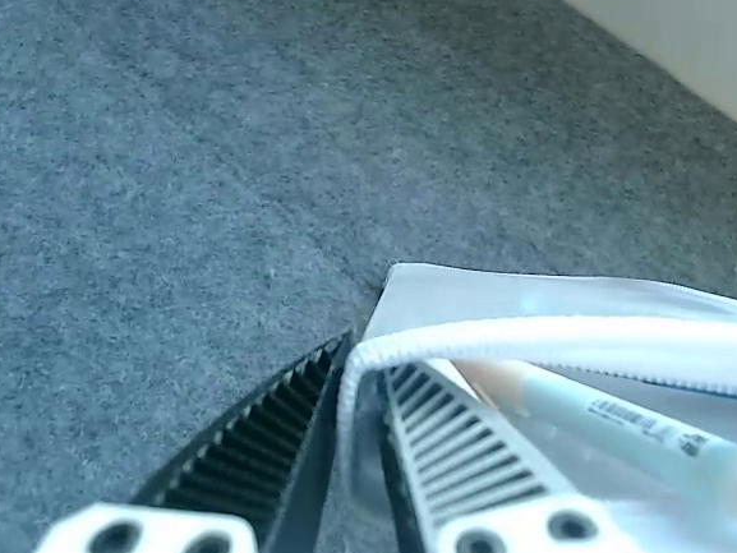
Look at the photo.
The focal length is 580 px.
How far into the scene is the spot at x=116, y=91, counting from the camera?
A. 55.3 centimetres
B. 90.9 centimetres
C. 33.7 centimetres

C.

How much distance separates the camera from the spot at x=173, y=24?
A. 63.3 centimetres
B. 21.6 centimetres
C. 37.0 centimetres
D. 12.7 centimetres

C.

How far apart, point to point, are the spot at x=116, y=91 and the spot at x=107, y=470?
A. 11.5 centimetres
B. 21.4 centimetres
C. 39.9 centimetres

B.

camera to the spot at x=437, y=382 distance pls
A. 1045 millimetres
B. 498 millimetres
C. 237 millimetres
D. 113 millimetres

D.

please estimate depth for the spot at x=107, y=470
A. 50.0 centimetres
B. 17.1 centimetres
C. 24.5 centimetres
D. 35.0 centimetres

C.

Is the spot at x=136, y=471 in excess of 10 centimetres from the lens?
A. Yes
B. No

A.

